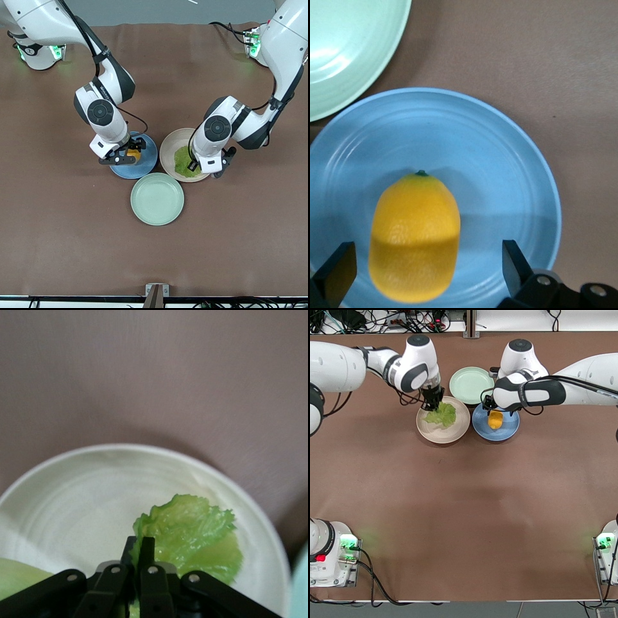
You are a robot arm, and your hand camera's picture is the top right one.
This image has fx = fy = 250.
the blue plate at (495, 166) relative offset (hand frame) (inches; use signs: + is right and up and forward) = 1.8, 1.9, 0.8
the lemon at (416, 234) alignment move from the gripper's centerline (inches; use signs: + is right and up) = -0.3, 0.6
